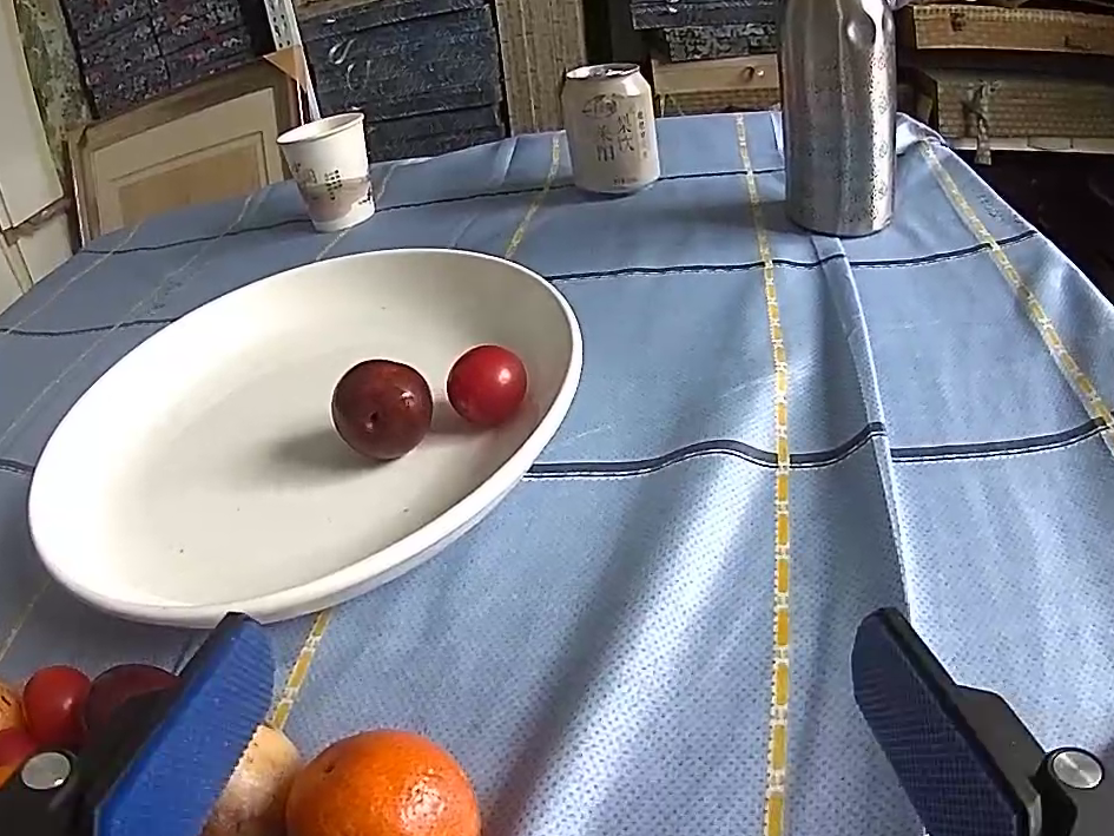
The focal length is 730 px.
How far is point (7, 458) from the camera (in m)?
0.35
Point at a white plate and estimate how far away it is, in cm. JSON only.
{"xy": [184, 505], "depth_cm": 28.3}
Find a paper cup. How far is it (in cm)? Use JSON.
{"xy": [328, 170], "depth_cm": 52.1}
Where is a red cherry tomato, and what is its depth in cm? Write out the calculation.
Location: (487, 383)
Edge pixels: (486, 344), (486, 428)
Size in the image = 428 - 344 = 84 px
Physical size ≈ 3.3 cm
Depth = focal length × physical size / size in the image = 730 × 3.3 / 84 = 28.7 cm
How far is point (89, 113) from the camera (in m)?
1.42
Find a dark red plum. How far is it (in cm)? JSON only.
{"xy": [382, 409], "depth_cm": 26.7}
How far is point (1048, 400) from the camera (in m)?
0.26
